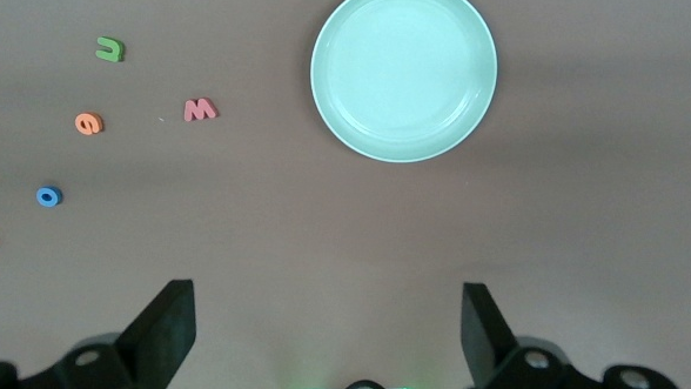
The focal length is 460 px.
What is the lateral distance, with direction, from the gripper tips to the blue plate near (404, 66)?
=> Right: 6.1 cm.
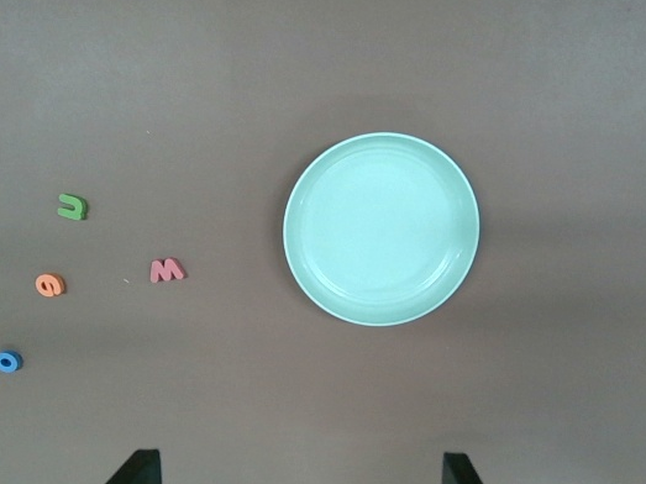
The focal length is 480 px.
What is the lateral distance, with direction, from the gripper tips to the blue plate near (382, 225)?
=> Right: 6.1 cm.
